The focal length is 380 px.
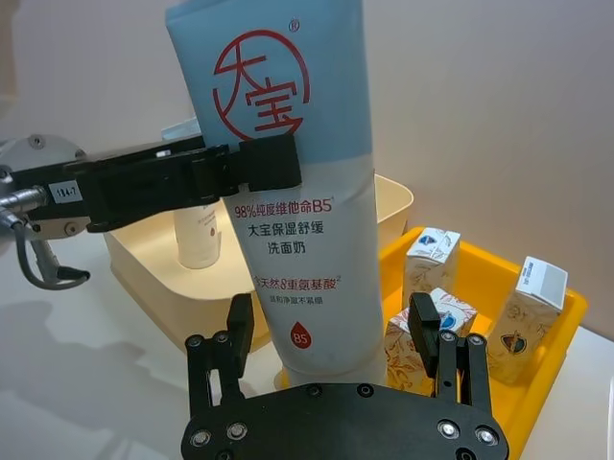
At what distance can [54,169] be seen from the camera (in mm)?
165

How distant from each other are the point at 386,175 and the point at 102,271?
39.0 cm

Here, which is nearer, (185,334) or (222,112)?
(222,112)

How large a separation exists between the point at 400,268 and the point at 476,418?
1.037ft

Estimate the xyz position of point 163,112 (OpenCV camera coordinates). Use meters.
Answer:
(-0.305, -0.248, 0.790)

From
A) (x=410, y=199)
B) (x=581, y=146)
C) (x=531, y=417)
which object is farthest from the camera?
(x=410, y=199)

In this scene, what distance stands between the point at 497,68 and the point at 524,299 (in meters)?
0.245

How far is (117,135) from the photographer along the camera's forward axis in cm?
73.9

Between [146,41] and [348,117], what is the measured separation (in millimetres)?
738

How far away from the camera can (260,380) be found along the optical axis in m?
0.331

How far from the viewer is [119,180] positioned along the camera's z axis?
0.126 meters

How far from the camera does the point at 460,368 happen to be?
14.3cm

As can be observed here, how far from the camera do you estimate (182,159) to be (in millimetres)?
123

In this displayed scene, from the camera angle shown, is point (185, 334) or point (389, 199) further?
point (389, 199)

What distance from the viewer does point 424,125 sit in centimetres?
47.2

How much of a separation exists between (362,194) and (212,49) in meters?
0.068

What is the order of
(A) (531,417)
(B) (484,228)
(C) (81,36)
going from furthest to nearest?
(C) (81,36)
(B) (484,228)
(A) (531,417)

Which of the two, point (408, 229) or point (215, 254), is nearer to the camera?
point (215, 254)

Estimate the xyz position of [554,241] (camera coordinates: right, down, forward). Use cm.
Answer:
(26.9, 1.3, 41.0)

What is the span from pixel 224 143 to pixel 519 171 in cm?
38.4

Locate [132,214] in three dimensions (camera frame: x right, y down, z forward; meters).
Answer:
(-0.062, -0.006, 0.132)

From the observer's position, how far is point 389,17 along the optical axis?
1.490 ft

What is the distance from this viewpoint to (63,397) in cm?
31.0
